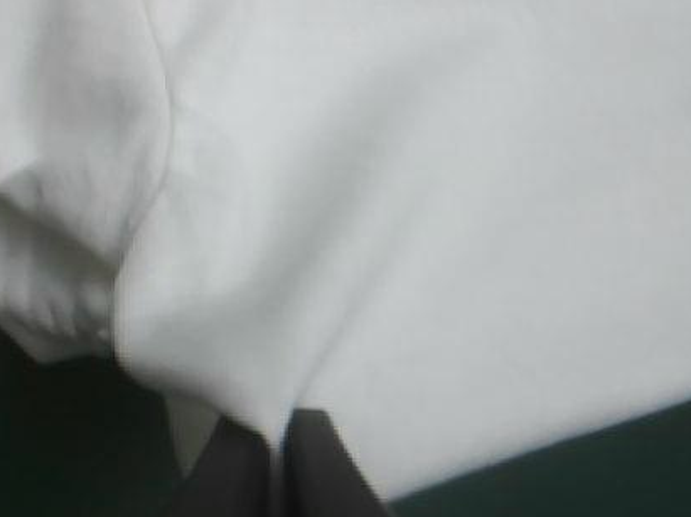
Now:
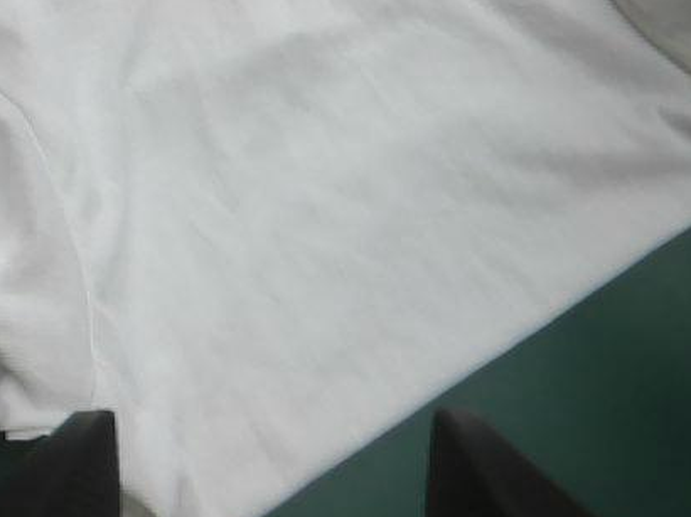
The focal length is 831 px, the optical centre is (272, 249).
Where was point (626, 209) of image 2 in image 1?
out of view
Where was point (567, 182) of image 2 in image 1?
out of view
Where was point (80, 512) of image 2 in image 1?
on the gripper
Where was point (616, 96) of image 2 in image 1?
out of view
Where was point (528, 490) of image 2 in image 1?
on the gripper
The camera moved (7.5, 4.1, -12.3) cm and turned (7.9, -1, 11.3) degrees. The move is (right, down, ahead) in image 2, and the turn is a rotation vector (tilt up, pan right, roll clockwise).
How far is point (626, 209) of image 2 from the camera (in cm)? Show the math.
Match in image 1: out of view, so can't triangulate
Depth ≈ 41.8 cm
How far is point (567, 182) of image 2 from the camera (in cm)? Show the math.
Match in image 1: out of view, so can't triangulate
Depth ≈ 41.6 cm
